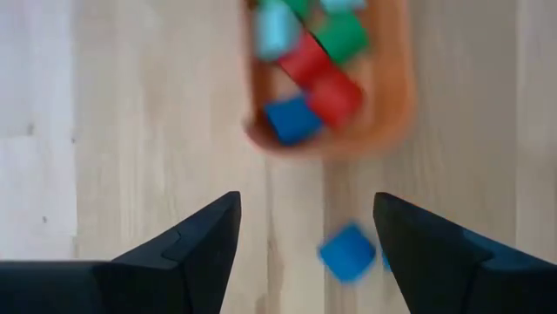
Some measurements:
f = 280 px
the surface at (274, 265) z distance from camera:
9.3 inches.
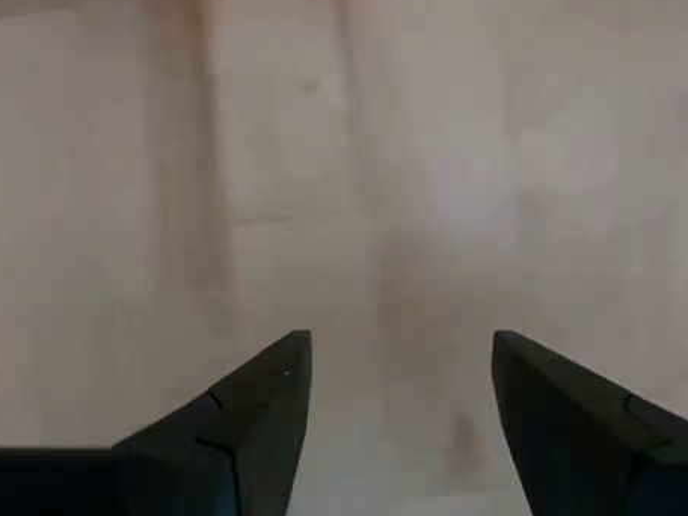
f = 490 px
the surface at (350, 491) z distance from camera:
6.4 inches.
